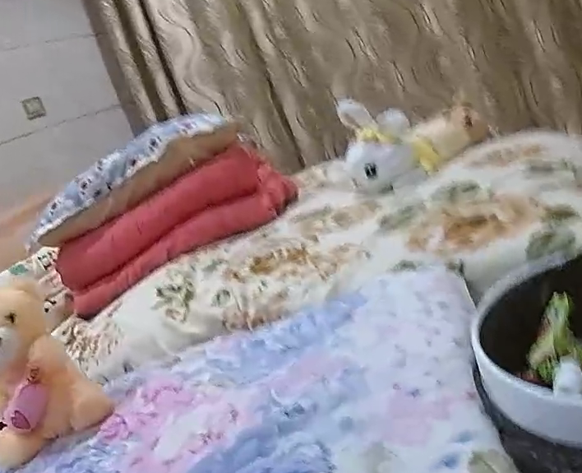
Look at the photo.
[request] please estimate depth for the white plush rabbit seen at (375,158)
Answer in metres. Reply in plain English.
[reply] The white plush rabbit seen at (375,158) sits about 0.97 m away.
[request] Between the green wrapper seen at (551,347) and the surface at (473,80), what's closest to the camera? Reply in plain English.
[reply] Should be the green wrapper seen at (551,347).
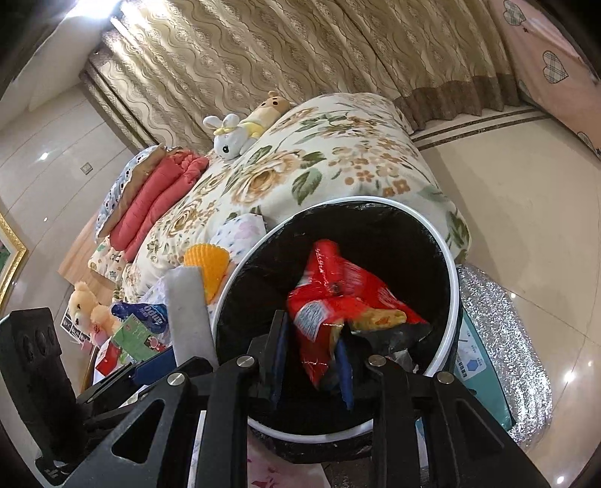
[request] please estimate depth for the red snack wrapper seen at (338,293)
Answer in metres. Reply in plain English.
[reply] The red snack wrapper seen at (338,293) sits about 0.12 m away.
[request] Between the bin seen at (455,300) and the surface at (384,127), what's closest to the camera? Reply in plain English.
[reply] Should be the bin seen at (455,300).
